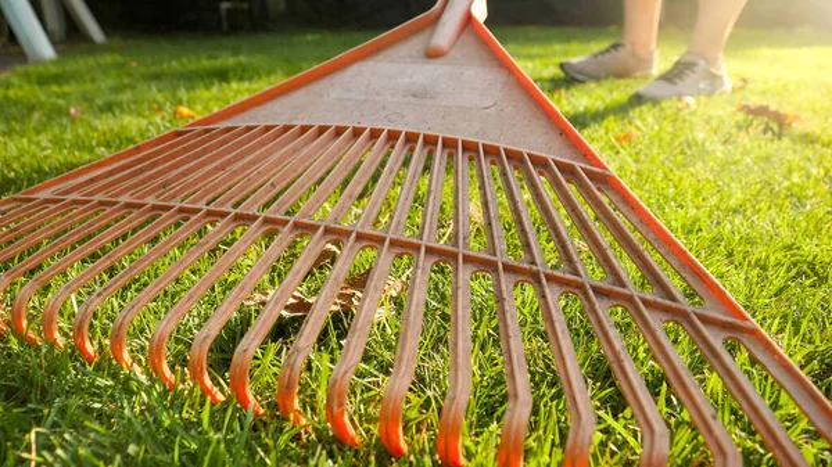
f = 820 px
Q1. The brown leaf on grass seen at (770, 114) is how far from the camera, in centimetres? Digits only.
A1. 166.8

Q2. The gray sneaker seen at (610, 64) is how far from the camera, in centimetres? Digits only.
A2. 221.7

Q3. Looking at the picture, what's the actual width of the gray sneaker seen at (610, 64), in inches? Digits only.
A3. 3.3

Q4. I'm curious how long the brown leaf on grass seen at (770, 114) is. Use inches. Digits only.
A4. 5.2

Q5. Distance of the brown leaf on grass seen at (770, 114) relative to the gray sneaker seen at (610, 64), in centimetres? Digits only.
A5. 62.1

